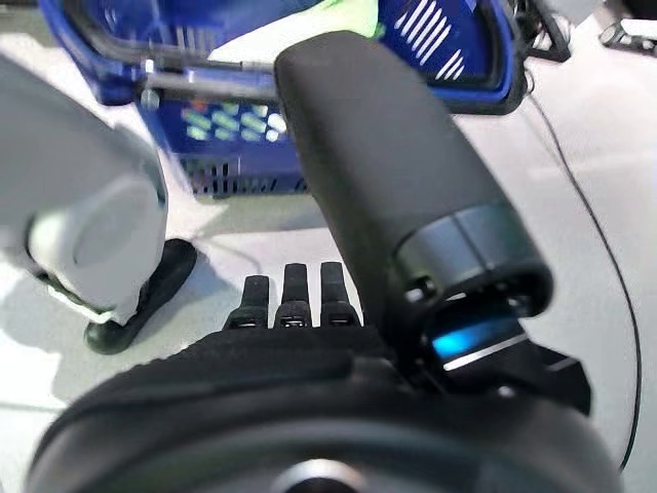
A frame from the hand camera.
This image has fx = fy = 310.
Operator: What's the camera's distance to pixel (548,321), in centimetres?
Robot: 66.0
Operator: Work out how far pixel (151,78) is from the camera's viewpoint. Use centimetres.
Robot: 23.2
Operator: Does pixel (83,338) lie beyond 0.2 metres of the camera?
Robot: yes
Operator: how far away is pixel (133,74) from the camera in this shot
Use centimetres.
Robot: 22.9
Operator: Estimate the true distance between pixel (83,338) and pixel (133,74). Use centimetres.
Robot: 38.9
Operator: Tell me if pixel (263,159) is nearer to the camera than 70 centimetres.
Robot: yes
